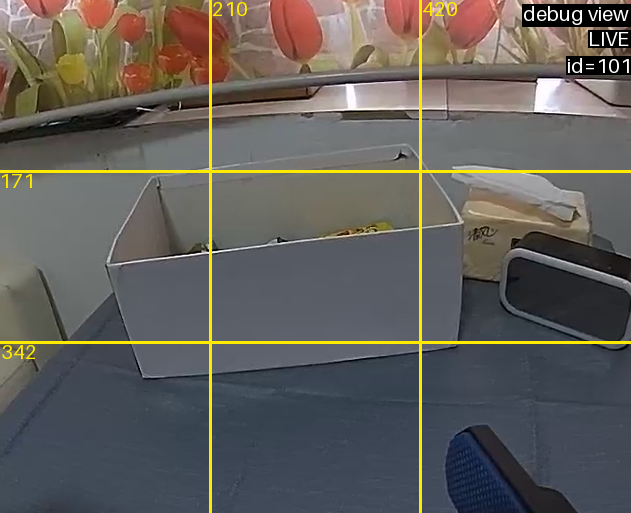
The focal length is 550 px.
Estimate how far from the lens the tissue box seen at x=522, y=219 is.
50.9cm
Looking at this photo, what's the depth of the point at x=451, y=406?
41.1cm
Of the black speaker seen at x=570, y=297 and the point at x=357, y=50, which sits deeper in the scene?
the point at x=357, y=50
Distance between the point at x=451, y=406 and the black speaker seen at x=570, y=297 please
15.2cm
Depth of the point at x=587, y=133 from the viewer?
63.6cm
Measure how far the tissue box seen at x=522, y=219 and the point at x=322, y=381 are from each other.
24.9cm
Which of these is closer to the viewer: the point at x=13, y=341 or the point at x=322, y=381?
the point at x=322, y=381
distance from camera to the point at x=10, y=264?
97.1cm
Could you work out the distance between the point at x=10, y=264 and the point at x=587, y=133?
102.8cm
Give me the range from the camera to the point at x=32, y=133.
81.6cm
